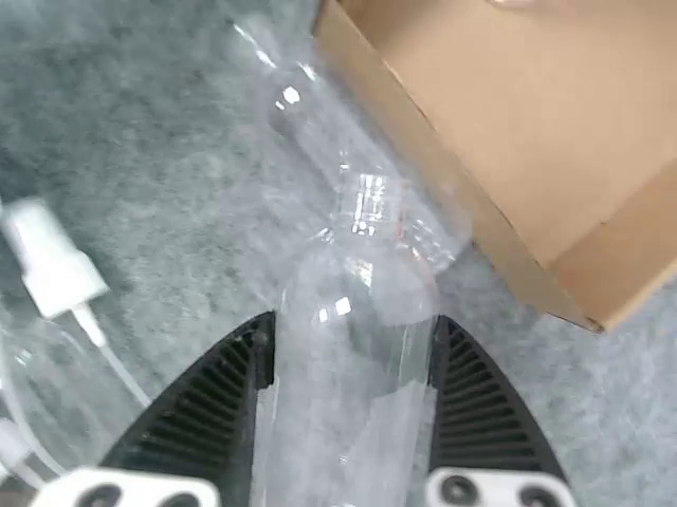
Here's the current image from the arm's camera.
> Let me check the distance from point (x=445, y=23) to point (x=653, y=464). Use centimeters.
25.1 cm
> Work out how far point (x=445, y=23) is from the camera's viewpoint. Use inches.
8.0 in
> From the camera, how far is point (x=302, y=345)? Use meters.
0.129 m
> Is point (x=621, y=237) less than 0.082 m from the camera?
no
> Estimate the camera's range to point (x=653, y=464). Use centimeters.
25.7 cm
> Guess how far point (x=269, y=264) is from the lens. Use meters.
0.208 m
